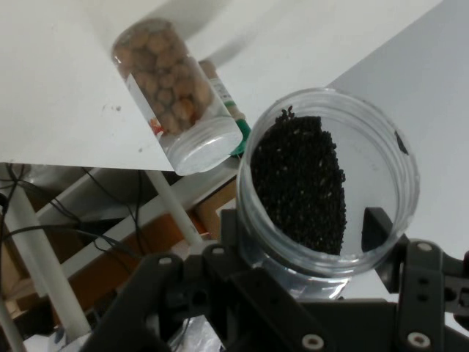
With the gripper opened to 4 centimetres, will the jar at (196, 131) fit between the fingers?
no

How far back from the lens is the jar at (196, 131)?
34.5 centimetres

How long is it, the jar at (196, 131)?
13.5 centimetres

